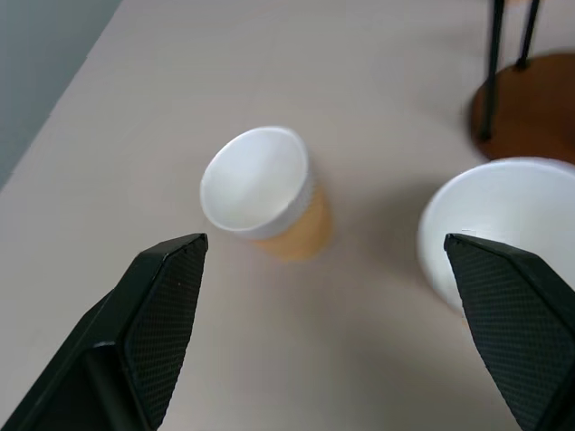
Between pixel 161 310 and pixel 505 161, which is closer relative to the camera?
pixel 161 310

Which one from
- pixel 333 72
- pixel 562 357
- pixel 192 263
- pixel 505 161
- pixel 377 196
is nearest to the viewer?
pixel 562 357

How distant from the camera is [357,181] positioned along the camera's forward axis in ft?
0.93

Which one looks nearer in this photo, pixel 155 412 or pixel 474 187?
pixel 155 412

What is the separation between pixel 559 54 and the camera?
254mm

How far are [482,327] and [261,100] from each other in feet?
1.08

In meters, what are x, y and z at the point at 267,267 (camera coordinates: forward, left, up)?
(0.281, 0.016, -0.041)

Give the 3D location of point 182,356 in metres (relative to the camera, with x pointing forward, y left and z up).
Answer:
(0.081, 0.024, -0.032)

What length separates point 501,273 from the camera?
7.8cm

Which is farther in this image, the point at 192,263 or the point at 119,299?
the point at 192,263

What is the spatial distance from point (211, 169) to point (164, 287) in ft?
0.54

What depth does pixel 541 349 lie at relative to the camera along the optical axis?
6.5cm

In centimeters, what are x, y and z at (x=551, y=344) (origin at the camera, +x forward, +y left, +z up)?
(6.2, -4.7, -2.3)

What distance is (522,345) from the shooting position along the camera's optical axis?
7.0 centimetres

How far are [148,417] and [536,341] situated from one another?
0.244 ft

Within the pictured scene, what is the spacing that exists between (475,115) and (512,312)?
0.751 feet

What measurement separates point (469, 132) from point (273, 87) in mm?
199

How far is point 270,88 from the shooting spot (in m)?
0.37

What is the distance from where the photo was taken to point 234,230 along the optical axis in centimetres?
20.6

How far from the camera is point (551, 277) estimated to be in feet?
0.23

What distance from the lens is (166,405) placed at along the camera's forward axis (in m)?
0.07

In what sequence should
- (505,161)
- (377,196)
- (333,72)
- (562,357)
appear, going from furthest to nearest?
(333,72)
(377,196)
(505,161)
(562,357)

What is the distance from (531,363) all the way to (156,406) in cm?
7.3
